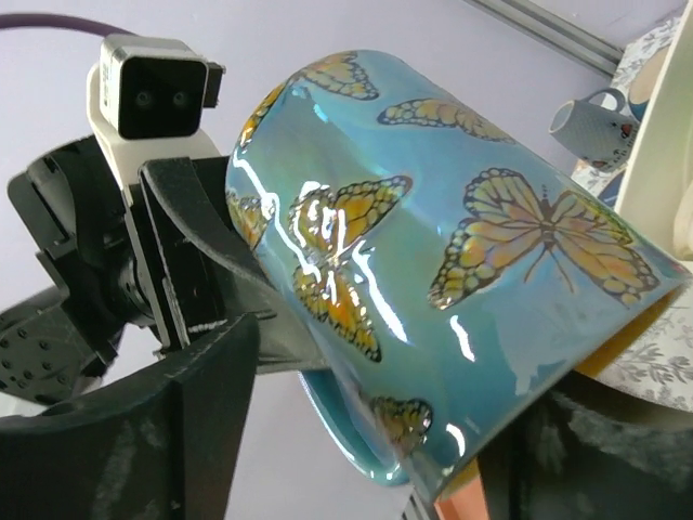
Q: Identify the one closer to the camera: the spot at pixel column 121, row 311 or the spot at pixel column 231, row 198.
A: Should be the spot at pixel column 231, row 198.
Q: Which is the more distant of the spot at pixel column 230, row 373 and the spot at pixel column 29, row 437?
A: The farther one is the spot at pixel column 230, row 373.
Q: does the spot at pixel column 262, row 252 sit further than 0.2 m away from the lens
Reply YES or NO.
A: NO
